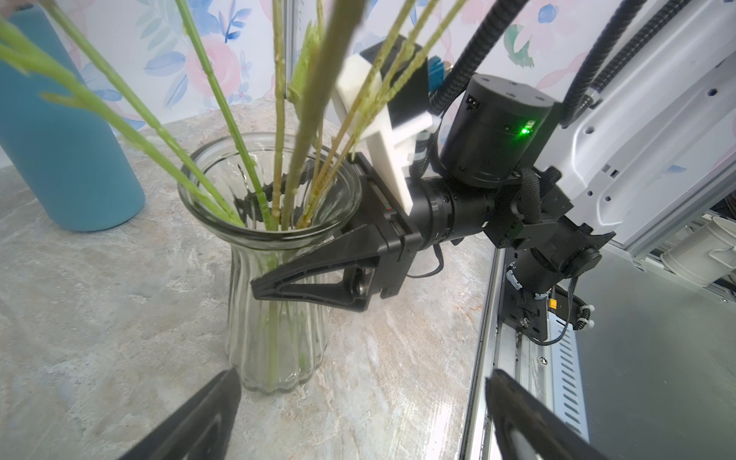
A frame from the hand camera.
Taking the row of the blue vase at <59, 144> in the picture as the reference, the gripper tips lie below it.
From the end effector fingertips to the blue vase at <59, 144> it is 0.390 meters.
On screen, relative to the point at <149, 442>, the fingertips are higher.
